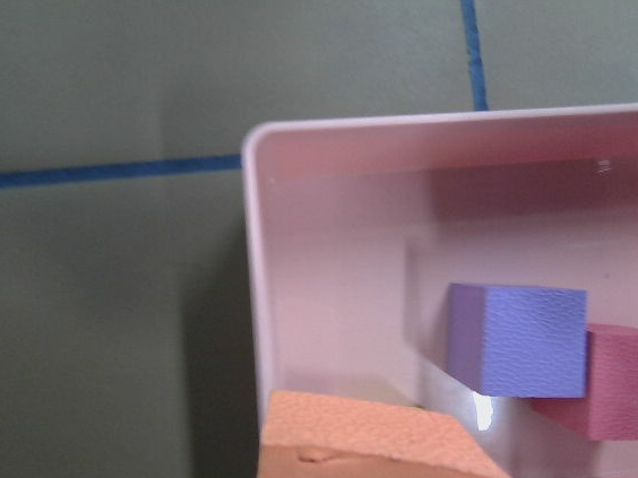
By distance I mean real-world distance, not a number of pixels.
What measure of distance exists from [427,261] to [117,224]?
20.4 cm

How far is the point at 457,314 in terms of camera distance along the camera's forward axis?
1.108ft

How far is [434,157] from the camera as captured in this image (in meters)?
0.327

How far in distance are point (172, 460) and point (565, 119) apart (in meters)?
0.305

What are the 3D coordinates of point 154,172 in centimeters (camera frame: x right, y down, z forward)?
(-10.6, -4.3, 34.0)

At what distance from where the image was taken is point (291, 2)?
35.6cm

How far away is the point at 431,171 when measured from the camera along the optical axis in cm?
36.0

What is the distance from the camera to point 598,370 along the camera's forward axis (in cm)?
30.0

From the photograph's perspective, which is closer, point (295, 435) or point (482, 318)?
point (295, 435)

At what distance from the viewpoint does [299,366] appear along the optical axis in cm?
34.3

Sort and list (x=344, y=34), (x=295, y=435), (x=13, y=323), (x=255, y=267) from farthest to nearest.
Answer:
(x=344, y=34) → (x=13, y=323) → (x=255, y=267) → (x=295, y=435)

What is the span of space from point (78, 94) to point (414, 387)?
0.290 meters

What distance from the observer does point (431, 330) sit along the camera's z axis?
35.5cm

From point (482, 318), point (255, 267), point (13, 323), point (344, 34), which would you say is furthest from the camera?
point (344, 34)

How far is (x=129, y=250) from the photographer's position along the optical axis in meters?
0.336

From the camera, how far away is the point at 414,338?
1.158ft

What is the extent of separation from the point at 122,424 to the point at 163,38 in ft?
0.816

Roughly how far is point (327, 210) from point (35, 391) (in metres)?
0.215

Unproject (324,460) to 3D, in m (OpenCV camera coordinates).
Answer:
(0.002, 0.067, 0.158)

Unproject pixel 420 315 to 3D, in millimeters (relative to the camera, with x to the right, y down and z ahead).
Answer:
(68, 52, 354)

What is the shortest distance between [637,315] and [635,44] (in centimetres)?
19.8

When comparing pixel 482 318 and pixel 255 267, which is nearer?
pixel 255 267

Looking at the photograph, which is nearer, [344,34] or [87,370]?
[87,370]
